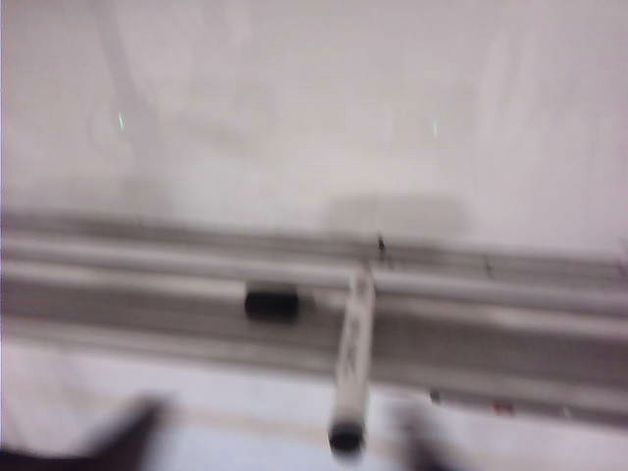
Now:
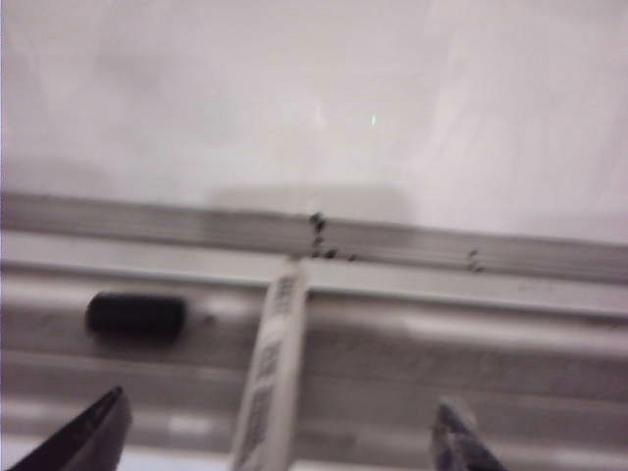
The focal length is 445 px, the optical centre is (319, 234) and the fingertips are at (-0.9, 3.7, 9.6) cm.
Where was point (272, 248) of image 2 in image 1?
[352, 261]
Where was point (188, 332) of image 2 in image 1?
[302, 317]
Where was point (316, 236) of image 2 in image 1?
[380, 254]
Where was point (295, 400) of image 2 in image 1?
[371, 354]
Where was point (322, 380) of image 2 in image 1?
[387, 347]
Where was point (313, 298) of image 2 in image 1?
[379, 296]
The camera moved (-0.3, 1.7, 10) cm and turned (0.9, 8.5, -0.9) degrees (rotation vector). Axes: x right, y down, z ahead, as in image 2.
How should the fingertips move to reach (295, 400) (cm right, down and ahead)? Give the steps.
Match in image 1: (371, 354)
Lens distortion: small
With the camera's turn undone = (371, 354) rotated by (-0.9, -8.5, 0.9) degrees = (303, 361)
Parallax in y = 361 - 400 = -39 px
Pixels from centre = 361 - 234 = 127 px
Depth = (focal length * move down - pixels from centre * move ahead) / parallax = (445 * 1.7 - 127 * 10) / (-39) = (756.5 - 1270) / (-39) = -513.5 / (-39) = 13.2 cm
Right of the camera = (x - centre x) * depth / focal length = (295 - 319) * 13.2 / 445 = -0.7 cm
Down from the camera = (y - centre y) * depth / focal length = (400 - 234) * 13.2 / 445 = 4.9 cm
From the fingertips = (right, down, depth) - fingertips = (-0.7, 4.9, 13.2) - (-0.9, 3.7, 9.6) = (0.2, 1.2, 3.6) cm
Between the fingers? no
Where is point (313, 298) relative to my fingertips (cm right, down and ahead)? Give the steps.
Match in image 1: (379, 296)
Lens distortion: small
With the camera's turn undone = (379, 296) rotated by (-0.9, -8.5, 0.9) degrees = (312, 303)
Parallax in y = 303 - 298 = 5 px, too small to triangulate
Estimated depth ≈ 18.5 cm
Right of the camera = (x - centre x) * depth / focal length = (313 - 319) * 18.5 / 445 = -0.2 cm
Down from the camera = (y - centre y) * depth / focal length = (298 - 234) * 18.5 / 445 = 2.7 cm
From the fingertips = (right, down, depth) - fingertips = (-0.2, 2.7, 18.5) - (-0.9, 3.7, 9.6) = (0.7, -1.0, 8.9) cm
Between the fingers? no
